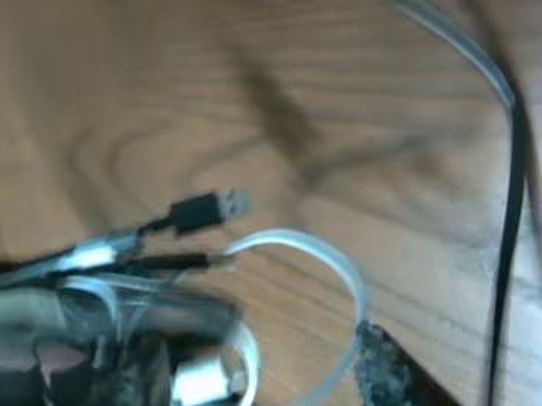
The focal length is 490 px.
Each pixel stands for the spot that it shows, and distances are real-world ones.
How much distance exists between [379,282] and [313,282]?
0.144 feet

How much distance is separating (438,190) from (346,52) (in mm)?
63

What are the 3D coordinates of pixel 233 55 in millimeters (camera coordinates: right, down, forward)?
(-18, -72, 238)

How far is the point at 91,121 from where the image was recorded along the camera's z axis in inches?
15.63

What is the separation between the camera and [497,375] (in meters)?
0.186

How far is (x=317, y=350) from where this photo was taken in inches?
10.52

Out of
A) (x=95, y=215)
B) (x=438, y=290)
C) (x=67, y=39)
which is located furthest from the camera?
(x=95, y=215)

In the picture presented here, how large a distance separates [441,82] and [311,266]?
0.116 m

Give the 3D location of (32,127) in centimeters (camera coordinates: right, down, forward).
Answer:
(-26.1, -8.3, 52.4)

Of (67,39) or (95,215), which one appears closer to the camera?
(67,39)

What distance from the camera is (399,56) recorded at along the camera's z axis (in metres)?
0.172

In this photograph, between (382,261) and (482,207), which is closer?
(482,207)

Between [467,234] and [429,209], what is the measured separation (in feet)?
0.053

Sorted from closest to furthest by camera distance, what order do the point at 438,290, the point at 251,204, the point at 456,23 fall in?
1. the point at 456,23
2. the point at 438,290
3. the point at 251,204

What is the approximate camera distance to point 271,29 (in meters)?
0.214

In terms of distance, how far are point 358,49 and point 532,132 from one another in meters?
0.068

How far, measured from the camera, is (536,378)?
0.574 ft

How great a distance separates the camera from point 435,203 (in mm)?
182

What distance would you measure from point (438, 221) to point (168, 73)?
18.0 cm

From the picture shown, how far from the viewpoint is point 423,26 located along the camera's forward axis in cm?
16.2

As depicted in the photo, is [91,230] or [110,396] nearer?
[110,396]

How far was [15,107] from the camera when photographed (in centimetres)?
55.0

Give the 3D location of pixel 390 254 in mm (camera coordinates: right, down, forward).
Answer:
(50, 21, 207)
